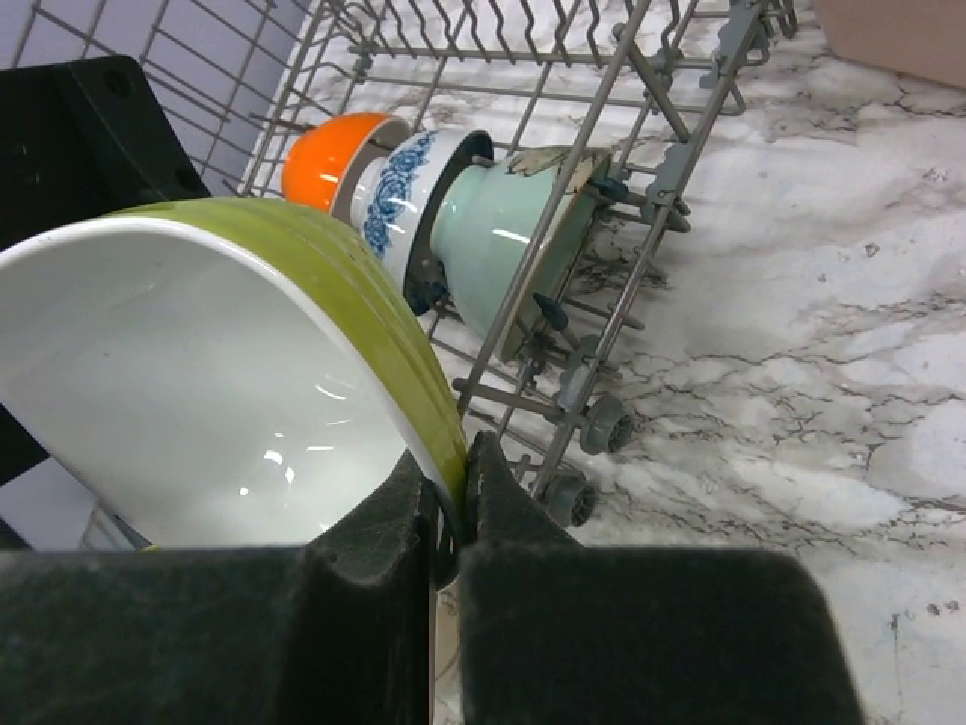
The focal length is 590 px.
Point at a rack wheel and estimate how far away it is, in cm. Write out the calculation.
Location: (609, 426)
Opposite edges: (606, 396), (606, 450)
Apparent size = 450 - 396 = 54 px
Actual size ≈ 3.0 cm
Distance = focal length · actual size / apparent size = 590 · 3.0 / 54 = 32.8 cm
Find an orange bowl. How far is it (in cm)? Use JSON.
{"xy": [329, 157], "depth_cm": 36.8}
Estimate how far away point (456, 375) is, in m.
0.43
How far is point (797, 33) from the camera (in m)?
0.35
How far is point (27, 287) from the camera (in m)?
0.12
